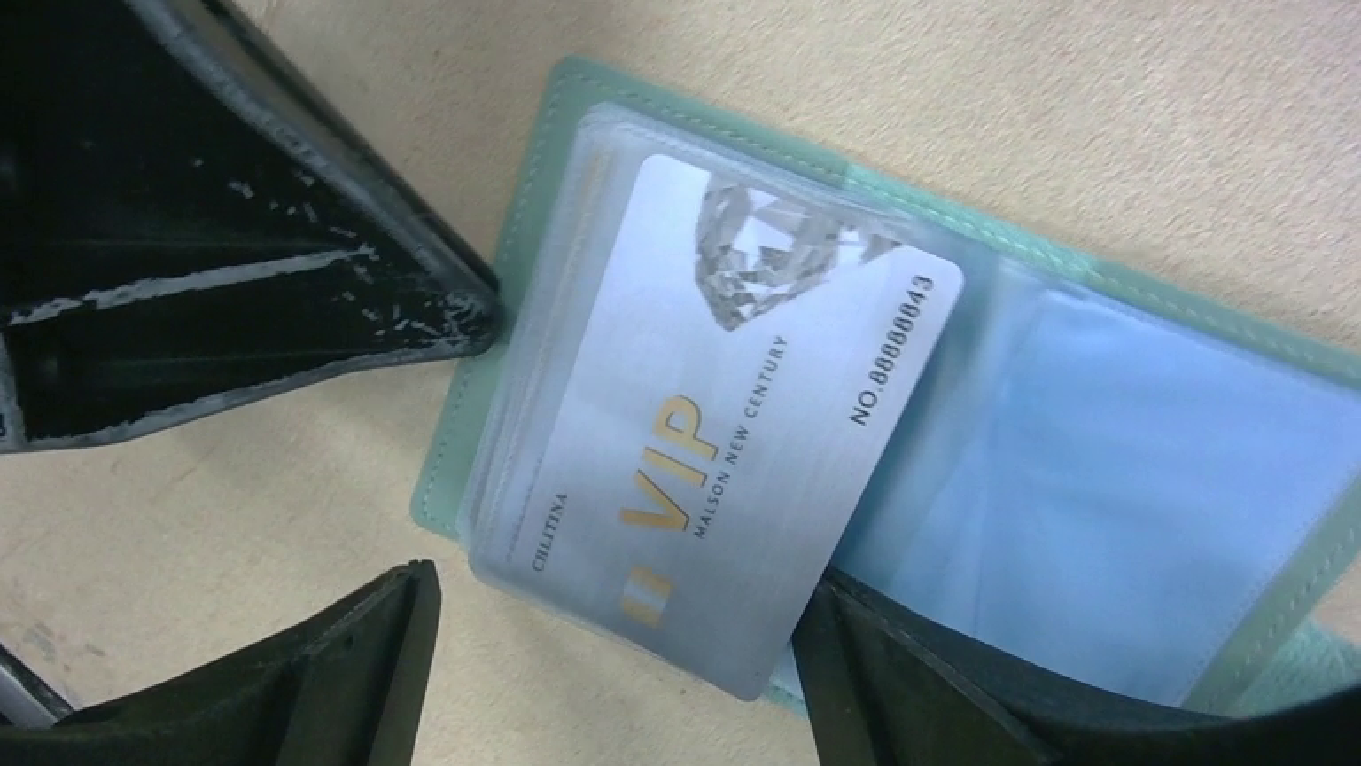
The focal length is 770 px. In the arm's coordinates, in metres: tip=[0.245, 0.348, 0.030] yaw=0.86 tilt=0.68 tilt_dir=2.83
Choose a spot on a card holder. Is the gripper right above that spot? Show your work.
Card holder: at (1108, 515)
Spot straight below the gripper: (610, 602)
Gap right in the picture: about 0.089 m
Gap up in the picture: about 0.018 m
Picture right, in the arm's axes = (cos(yaw), sin(yaw)) = (cos(0.86), sin(0.86)) = (0.652, 0.758)
Picture up, in the arm's axes = (-sin(yaw), cos(yaw)) = (-0.758, 0.652)
Move = gap right * picture right + gap up * picture up = 0.089 * (0.652, 0.758) + 0.018 * (-0.758, 0.652) = (0.044, 0.079) m
Target = tip + move = (0.245, 0.348) + (0.044, 0.079) = (0.289, 0.427) m
Distance to move = sqrt(0.044^2 + 0.079^2) = 0.090 m
Lined up (within 0.02 m)? 0.090 >= 0.02, so no
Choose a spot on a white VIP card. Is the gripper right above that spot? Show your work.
White VIP card: at (768, 314)
Spot straight below the gripper: (610, 602)
Gap right in the picture: about 0.029 m
Gap up in the picture: about 0.054 m
Picture right, in the arm's axes = (cos(yaw), sin(yaw)) = (cos(0.86), sin(0.86)) = (0.652, 0.758)
Picture up, in the arm's axes = (-sin(yaw), cos(yaw)) = (-0.758, 0.652)
Move = gap right * picture right + gap up * picture up = 0.029 * (0.652, 0.758) + 0.054 * (-0.758, 0.652) = (-0.022, 0.057) m
Target = tip + move = (0.245, 0.348) + (-0.022, 0.057) = (0.223, 0.405) m
Distance to move = sqrt((-0.022)^2 + 0.057^2) = 0.061 m
Lined up (within 0.02 m)? 0.061 >= 0.02, so no
